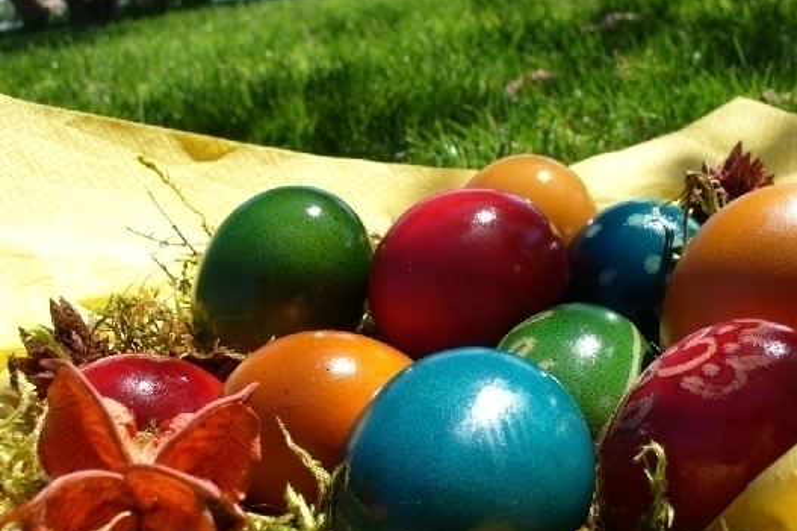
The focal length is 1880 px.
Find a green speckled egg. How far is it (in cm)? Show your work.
Position in the image: (282, 270)
Edge pixels: (192, 318), (363, 226)
Apparent size = √((363 - 192)² + (318 - 226)²) = 194 px
True size ≈ 4.6 cm
Depth = focal length · true size / apparent size = 1880 · 4.6 / 194 = 44.6 cm
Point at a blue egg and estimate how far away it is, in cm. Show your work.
Position in the image: (465, 468)
Edge pixels: (331, 513), (586, 425)
Apparent size = √((586 - 331)² + (513 - 425)²) = 270 px
True size ≈ 5.1 cm
Depth = focal length · true size / apparent size = 1880 · 5.1 / 270 = 35.5 cm
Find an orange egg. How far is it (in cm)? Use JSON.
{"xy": [781, 268], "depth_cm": 40.1}
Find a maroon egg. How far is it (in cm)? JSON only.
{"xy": [713, 422], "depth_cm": 36.2}
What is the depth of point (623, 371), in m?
0.406
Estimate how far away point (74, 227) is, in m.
0.570
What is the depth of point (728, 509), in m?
0.356
